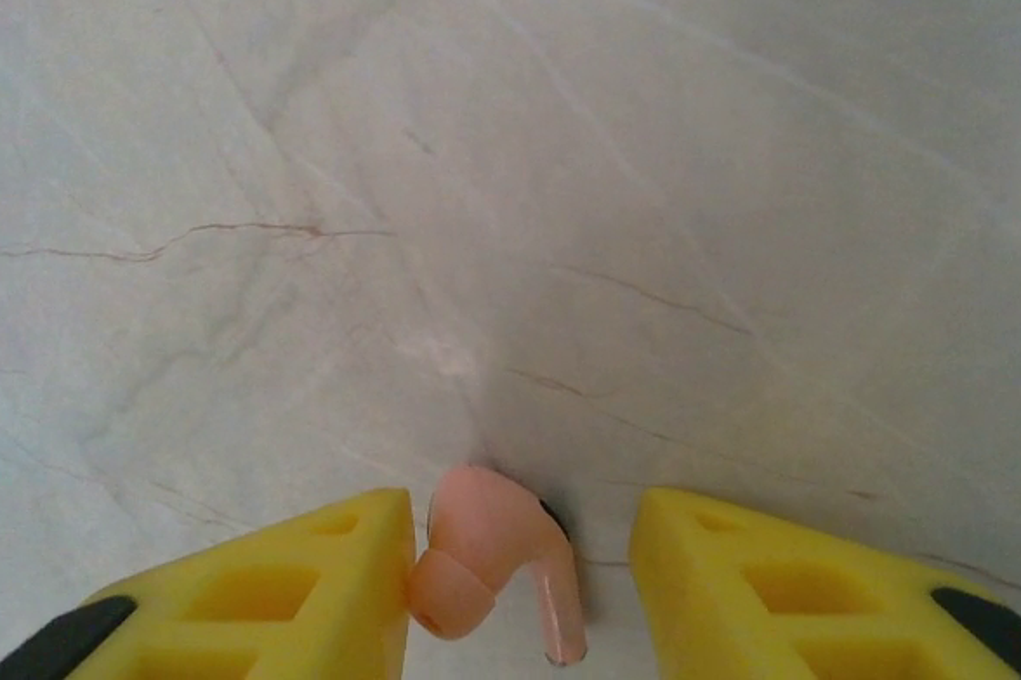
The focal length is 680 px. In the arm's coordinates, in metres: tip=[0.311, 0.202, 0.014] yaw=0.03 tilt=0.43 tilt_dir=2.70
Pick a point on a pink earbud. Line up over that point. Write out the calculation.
Pink earbud: pixel (488, 524)
Spot straight below the gripper: (528, 523)
Offset right in the image ≈ -0.004 m
Offset up in the image ≈ 0.001 m
Image right, in the arm's axes = (cos(yaw), sin(yaw)) = (cos(0.03), sin(0.03)) = (1.000, 0.030)
Image up, in the arm's axes = (-sin(yaw), cos(yaw)) = (-0.030, 1.000)
Move = offset right · image right + offset up · image up = -0.004 · (1.000, 0.030) + 0.001 · (-0.030, 1.000) = (-0.004, 0.001) m
Target = tip + move = (0.311, 0.202) + (-0.004, 0.001) = (0.307, 0.203) m
Length of the move = √((-0.004)² + 0.001²) = 0.004 m
Lined up before moving (within 0.02 m)? 0.004 < 0.02, so yes
